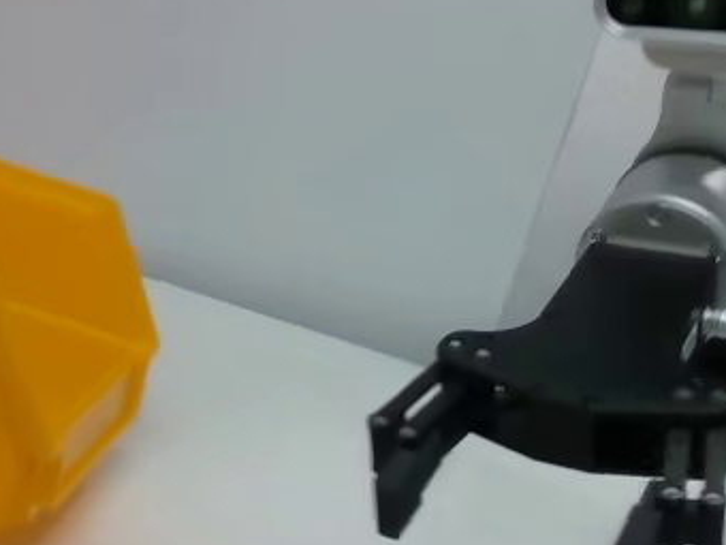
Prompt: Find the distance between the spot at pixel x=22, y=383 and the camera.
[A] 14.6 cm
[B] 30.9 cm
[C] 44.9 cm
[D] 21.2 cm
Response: C

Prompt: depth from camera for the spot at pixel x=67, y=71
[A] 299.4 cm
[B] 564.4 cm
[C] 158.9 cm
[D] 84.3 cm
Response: D

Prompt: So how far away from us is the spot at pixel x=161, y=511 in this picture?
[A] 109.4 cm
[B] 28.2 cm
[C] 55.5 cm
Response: C

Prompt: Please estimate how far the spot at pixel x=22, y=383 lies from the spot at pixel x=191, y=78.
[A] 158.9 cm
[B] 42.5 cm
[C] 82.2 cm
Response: B

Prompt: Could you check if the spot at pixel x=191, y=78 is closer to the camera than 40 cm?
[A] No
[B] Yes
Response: A

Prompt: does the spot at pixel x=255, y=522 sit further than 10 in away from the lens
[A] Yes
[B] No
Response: A

